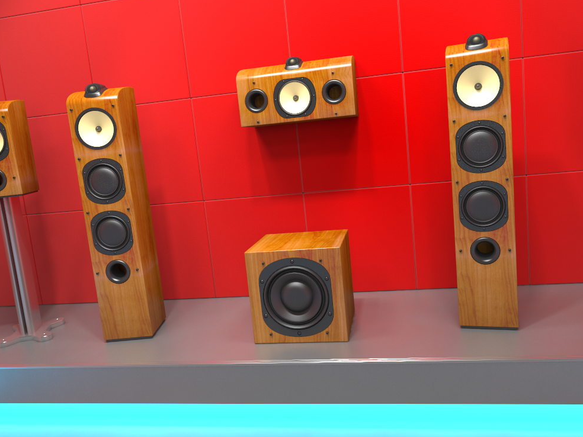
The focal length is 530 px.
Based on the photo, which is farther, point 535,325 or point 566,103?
point 566,103

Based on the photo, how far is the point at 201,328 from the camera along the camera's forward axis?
2.24m

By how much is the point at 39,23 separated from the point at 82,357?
5.46 ft

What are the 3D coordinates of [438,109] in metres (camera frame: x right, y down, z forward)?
(0.65, -0.48, 2.33)

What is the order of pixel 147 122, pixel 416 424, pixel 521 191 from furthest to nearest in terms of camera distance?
pixel 147 122
pixel 521 191
pixel 416 424

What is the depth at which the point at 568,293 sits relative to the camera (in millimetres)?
2221

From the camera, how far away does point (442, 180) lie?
2.37 meters

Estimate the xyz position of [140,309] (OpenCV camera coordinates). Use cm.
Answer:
(-62, 38, 216)

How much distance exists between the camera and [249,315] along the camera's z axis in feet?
7.73

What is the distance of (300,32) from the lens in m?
2.38

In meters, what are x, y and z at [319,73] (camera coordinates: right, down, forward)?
(0.11, -0.60, 2.17)

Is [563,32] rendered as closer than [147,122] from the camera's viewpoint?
Yes

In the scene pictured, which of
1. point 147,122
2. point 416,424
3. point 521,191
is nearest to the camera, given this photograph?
point 416,424

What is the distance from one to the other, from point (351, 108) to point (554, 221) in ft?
3.40

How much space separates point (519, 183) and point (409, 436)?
1.21m

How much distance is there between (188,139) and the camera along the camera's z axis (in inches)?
101

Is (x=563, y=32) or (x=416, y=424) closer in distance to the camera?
(x=416, y=424)

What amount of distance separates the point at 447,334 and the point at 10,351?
1.77 meters

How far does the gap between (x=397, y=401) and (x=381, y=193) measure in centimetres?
100

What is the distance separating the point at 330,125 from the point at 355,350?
1.06 metres

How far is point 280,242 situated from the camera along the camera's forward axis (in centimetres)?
208

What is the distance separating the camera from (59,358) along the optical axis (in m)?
2.06

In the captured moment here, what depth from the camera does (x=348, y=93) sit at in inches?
85.2
